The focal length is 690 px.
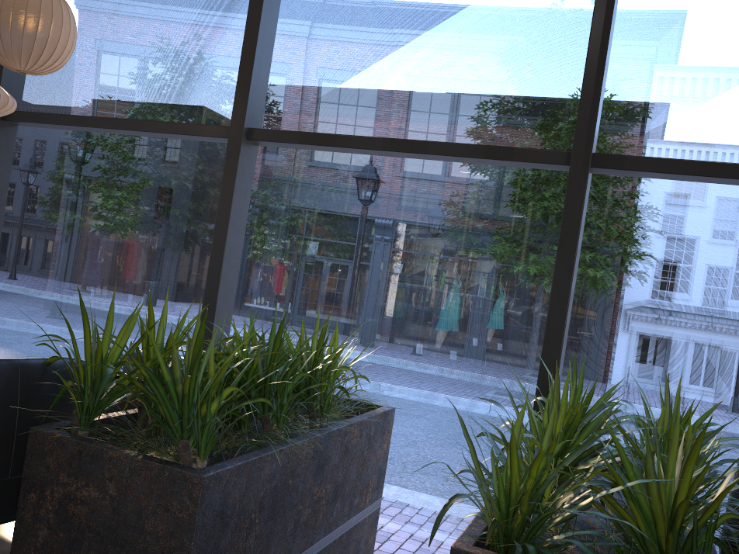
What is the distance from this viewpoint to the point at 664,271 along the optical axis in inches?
139

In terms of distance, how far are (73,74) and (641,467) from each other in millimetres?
4573

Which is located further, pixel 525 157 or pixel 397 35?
pixel 397 35

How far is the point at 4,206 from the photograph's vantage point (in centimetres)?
516

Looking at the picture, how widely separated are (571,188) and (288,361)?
5.56ft

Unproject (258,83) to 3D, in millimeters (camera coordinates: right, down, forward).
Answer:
(-693, -1214, 4331)

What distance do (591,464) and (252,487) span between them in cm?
120

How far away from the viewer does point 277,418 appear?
9.02 feet

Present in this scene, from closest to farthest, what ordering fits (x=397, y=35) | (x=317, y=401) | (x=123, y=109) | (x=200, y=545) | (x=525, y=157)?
(x=200, y=545) → (x=317, y=401) → (x=525, y=157) → (x=397, y=35) → (x=123, y=109)

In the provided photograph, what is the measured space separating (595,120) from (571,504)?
2.20 m

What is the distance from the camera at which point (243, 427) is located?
8.35ft

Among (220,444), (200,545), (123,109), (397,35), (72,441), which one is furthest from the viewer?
(123,109)

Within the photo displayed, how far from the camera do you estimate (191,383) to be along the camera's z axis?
85.4 inches

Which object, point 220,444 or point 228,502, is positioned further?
point 220,444

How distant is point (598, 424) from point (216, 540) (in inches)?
52.8

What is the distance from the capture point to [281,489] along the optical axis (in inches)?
102

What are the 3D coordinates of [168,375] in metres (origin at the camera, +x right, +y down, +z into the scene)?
(-0.66, 0.33, 2.27)

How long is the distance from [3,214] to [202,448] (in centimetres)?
384

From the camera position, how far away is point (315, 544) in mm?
2981

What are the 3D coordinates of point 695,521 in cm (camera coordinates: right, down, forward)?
(81, 61, 169)

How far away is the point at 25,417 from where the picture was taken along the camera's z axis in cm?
245

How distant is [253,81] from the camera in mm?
4270

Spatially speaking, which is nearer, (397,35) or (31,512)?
(31,512)
